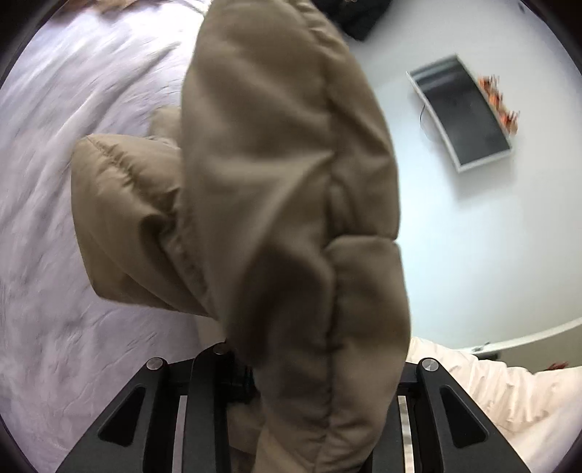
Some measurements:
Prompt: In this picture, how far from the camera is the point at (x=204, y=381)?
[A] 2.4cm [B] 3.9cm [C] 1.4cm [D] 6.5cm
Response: [D]

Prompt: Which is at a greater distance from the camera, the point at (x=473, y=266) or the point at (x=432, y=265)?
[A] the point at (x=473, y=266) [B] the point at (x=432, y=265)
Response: [B]

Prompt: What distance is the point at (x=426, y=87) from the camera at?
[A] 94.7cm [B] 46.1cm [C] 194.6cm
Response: [A]

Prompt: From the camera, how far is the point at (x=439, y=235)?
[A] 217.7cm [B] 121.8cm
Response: [B]

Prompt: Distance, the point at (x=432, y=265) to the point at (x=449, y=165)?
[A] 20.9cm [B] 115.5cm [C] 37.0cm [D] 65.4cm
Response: [D]

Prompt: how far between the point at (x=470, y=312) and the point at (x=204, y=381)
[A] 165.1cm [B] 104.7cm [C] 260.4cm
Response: [A]

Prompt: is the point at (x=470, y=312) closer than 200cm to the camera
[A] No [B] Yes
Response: [B]

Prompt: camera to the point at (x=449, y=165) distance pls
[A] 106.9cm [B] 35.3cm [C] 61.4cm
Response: [A]

